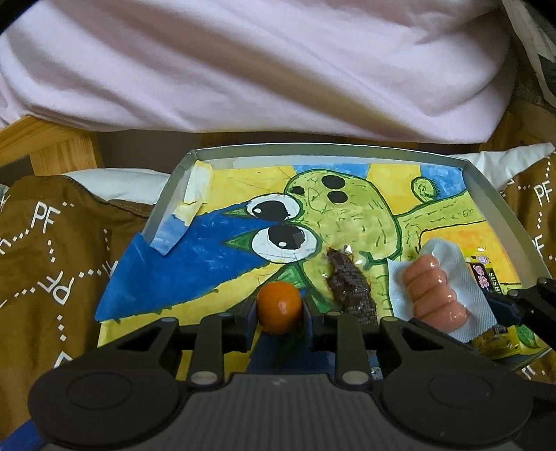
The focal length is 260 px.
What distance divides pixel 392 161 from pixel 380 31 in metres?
0.181

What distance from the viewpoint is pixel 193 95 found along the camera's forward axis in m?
0.222

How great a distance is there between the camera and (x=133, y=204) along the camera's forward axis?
24.2 cm

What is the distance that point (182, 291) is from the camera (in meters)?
0.184

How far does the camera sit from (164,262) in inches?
7.64

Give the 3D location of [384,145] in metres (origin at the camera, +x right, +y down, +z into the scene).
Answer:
(0.132, -0.122, 0.292)

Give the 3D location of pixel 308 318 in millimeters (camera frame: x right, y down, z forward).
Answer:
(13, 36, 114)

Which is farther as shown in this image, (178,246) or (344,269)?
(178,246)

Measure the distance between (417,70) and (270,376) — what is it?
36.4 cm

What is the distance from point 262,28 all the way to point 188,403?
0.277m

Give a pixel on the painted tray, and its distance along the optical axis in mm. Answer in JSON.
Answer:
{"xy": [487, 194], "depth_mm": 227}

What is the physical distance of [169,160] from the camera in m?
0.293

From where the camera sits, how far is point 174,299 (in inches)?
6.98

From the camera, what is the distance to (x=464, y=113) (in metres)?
0.280

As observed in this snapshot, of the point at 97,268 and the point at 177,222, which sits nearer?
the point at 97,268

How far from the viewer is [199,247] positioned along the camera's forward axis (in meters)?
0.216

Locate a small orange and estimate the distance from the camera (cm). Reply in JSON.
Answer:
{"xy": [279, 306], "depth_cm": 13.4}

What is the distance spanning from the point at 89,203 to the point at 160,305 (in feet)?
0.450
